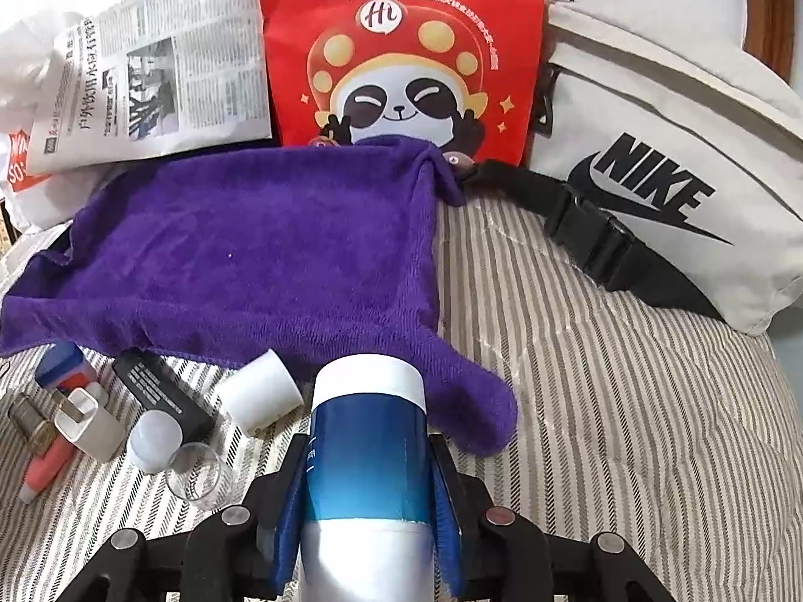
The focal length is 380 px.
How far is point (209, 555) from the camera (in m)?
0.061
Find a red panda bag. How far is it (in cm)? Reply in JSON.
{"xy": [415, 38], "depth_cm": 21.5}
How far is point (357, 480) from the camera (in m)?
0.089
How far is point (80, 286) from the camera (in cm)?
24.6
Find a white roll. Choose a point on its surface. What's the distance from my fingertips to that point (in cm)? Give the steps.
Where the fingertips would meet: pixel (370, 452), depth ≈ 12.9 cm
White roll: pixel (260, 392), depth ≈ 15.0 cm
Forward = object depth - fingertip depth = 15.0 - 12.9 = 2.1 cm
Right of the fingertips ≈ -4.5 cm
Down from the fingertips ≈ -1.8 cm
Straight-line distance = √(forward² + right² + down²) = √(2.1² + (-4.5)² + (-1.8)²) = 5.3 cm
